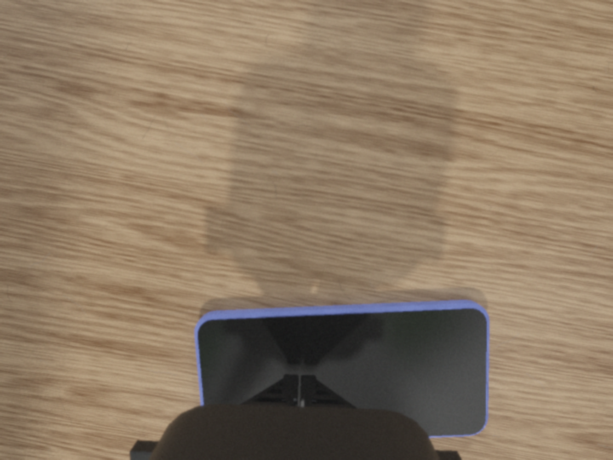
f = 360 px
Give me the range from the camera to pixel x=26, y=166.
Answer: That's 17.3 cm.
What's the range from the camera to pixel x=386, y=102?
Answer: Roughly 16.8 cm from the viewpoint.
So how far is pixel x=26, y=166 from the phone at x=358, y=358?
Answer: It's about 18.4 cm.
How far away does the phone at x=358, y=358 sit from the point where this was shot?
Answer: 17.4 cm or so.
